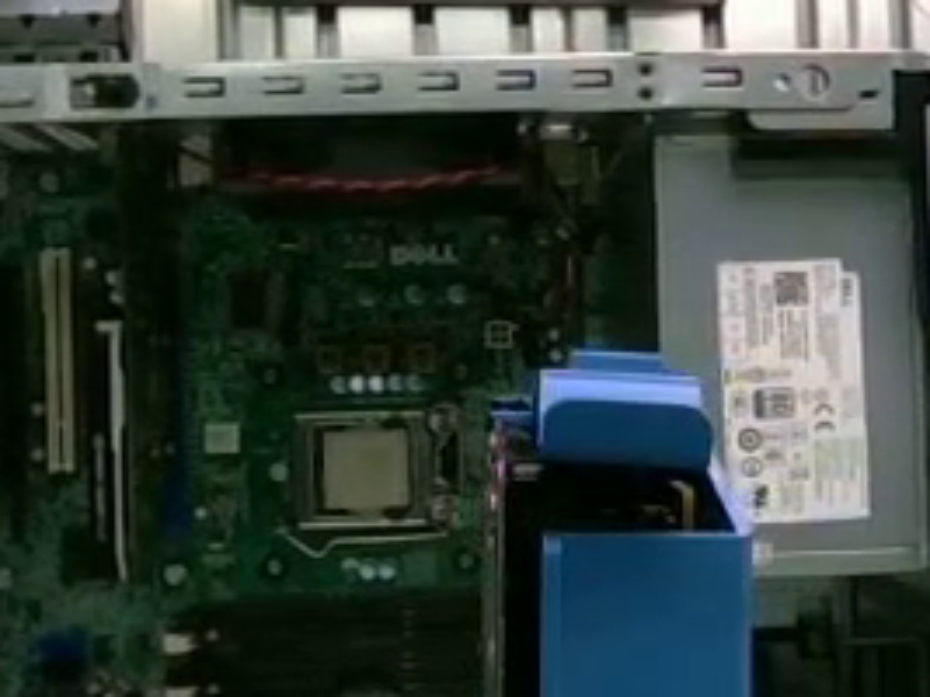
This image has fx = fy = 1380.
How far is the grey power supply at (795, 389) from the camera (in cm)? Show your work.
Real size: about 12.4 cm
Opposite edges: (788, 154), (801, 572)
Size in pixels = sqrt((801 - 788)^2 + (572 - 154)^2) = 418 px
Distance = focal length * real size / size in pixels = 1380 * 12.4 / 418 = 40.9 cm
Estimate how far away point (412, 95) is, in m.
0.39
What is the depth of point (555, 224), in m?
0.55
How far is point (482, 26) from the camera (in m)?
0.56
